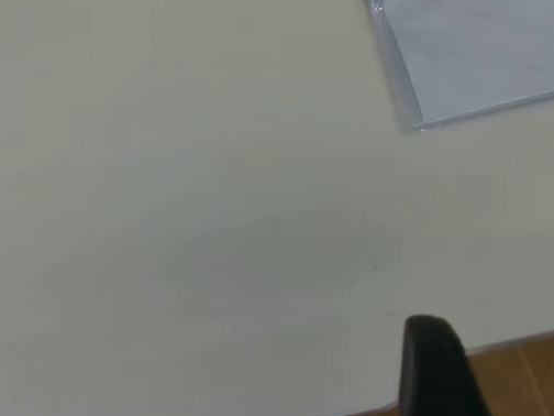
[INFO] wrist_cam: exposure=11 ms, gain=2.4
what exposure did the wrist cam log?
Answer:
The logged exposure is 11 ms.
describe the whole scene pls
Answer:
A mostly bare, pale off-white surface fills the view, with a flat grey panel or sheet with a clear edge partly visible at the top right. A dark, blurry gripper finger pokes in at the bottom. Past the surface's edge at the bottom right there is a brown area that looks like flooring.
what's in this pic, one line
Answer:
A close view of a plain pale surface with part of a flat grey item in the top right corner and a black gripper finger at the bottom edge.
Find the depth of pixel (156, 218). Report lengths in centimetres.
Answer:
It's about 51.9 centimeters away.
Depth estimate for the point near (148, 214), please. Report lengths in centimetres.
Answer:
Looks like 52.1 centimeters.
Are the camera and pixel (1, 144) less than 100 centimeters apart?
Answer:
yes
